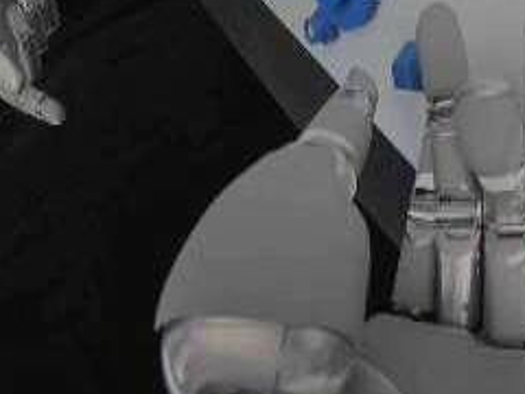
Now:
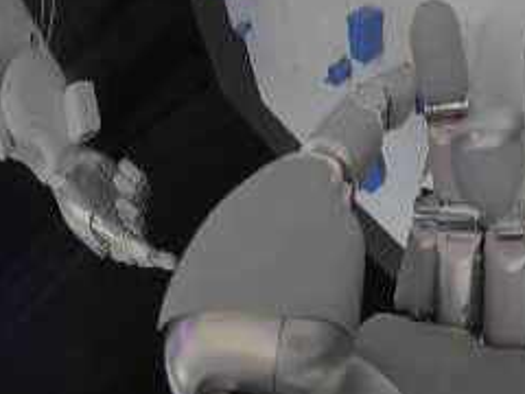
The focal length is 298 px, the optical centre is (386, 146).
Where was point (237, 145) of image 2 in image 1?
[192, 47]
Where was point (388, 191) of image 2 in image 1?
[375, 28]
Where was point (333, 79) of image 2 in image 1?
out of view
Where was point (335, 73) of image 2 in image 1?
out of view
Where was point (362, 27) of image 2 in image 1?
out of view
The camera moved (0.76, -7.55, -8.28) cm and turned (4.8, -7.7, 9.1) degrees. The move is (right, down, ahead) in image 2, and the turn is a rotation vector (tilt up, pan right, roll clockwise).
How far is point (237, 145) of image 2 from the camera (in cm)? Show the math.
Same point in image 1: (192, 47)
Lens distortion: too large to triangulate
Estimated depth ≈ 87.0 cm
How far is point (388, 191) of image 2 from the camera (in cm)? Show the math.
Same point in image 1: (375, 28)
Lens distortion: too large to triangulate
Estimated depth ≈ 26.5 cm
